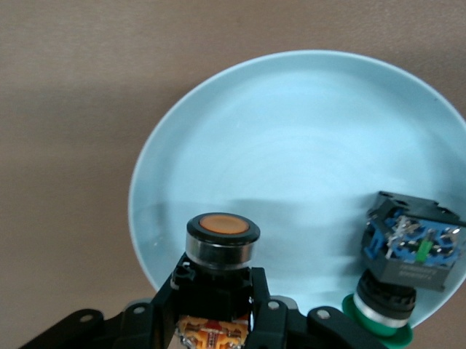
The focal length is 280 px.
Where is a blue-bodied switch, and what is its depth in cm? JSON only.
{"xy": [411, 251], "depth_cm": 13.2}
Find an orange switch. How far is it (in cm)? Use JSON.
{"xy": [220, 248], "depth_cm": 12.4}
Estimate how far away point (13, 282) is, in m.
0.202
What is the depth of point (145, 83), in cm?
14.2
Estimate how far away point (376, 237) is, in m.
0.144
